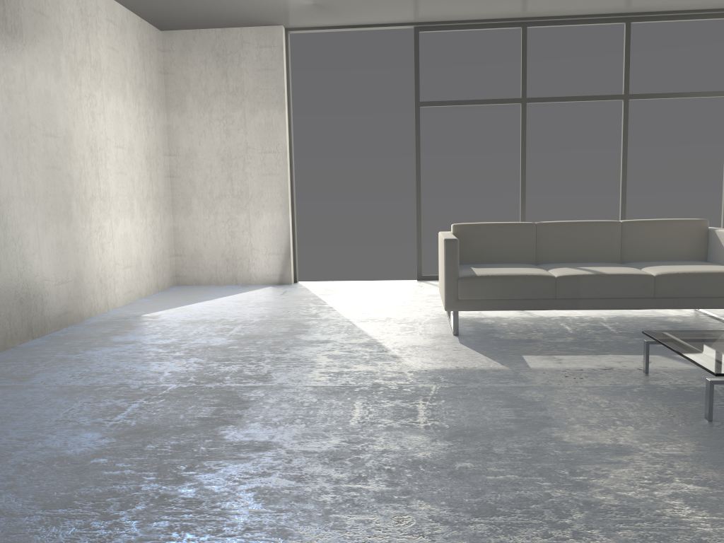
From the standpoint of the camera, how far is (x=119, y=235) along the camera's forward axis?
5162mm

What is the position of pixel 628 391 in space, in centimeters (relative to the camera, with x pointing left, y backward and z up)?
(-114, -268, -51)

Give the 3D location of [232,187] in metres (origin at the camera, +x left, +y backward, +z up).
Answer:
(1.29, -6.22, 0.84)

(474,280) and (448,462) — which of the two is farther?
(474,280)

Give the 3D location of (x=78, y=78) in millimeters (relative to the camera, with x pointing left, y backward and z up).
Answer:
(2063, -4568, 1409)

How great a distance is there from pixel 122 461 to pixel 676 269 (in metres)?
3.20

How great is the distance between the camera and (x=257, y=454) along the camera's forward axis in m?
2.10

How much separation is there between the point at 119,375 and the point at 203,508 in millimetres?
1581

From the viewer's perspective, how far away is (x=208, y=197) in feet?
20.5

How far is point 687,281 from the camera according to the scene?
12.0ft

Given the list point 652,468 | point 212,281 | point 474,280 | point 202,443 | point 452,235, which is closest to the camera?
point 652,468

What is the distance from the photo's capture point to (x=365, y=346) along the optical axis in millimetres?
3608

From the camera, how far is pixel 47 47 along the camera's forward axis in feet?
13.7

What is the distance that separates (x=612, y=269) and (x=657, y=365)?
89cm

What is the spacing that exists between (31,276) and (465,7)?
4.15 m

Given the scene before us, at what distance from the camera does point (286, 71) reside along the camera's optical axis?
6151 millimetres

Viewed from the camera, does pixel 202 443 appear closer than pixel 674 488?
No

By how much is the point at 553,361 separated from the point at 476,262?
1283 millimetres

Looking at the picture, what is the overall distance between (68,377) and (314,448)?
161 centimetres

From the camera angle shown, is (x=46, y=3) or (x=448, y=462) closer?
(x=448, y=462)

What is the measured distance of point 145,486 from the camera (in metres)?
1.89

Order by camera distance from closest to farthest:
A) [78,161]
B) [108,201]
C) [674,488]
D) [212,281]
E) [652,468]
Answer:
[674,488]
[652,468]
[78,161]
[108,201]
[212,281]

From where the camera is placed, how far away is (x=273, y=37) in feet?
19.7
